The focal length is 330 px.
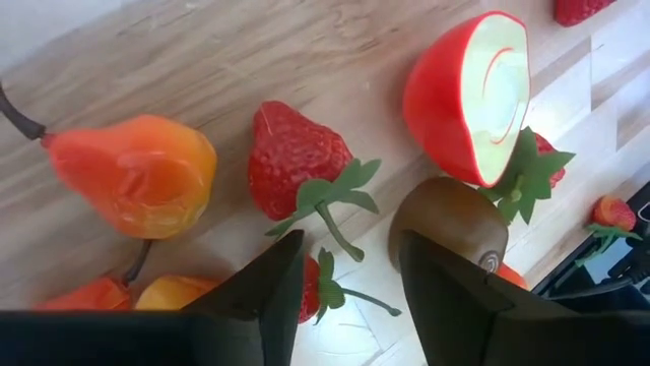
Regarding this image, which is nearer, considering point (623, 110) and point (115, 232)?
point (115, 232)

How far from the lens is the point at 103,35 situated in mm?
78

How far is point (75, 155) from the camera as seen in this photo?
0.067 meters

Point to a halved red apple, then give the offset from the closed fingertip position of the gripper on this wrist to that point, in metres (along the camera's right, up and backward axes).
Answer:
(467, 93), offset (0.029, 0.045, 0.018)

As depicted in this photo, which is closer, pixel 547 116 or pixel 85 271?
pixel 85 271

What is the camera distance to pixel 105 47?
7.9 cm

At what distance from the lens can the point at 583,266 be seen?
22.6cm

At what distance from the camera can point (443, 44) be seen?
9.7 cm

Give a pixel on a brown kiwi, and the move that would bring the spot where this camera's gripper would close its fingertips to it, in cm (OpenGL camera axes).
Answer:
[447, 219], offset (3.6, 0.6, -1.6)

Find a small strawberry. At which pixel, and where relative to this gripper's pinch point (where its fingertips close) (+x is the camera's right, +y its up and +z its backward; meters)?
[313, 290], offset (-0.015, -0.015, 0.003)

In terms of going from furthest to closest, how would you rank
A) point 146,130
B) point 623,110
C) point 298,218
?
1. point 623,110
2. point 298,218
3. point 146,130

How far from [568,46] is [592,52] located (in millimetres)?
22

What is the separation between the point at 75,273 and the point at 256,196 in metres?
0.056

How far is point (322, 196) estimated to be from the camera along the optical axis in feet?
0.275

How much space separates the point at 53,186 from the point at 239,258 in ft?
0.181

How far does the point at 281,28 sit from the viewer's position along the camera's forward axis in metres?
0.096

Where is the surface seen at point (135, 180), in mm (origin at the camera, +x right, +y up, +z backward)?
(-40, 1, -68)

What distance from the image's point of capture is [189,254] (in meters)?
0.104

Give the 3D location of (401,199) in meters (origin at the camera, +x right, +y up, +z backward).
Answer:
(0.031, -0.006, -0.138)

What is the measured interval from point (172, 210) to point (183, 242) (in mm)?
34

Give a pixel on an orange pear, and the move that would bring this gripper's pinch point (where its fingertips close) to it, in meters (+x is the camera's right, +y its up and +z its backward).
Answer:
[138, 172], offset (-0.049, 0.022, 0.042)
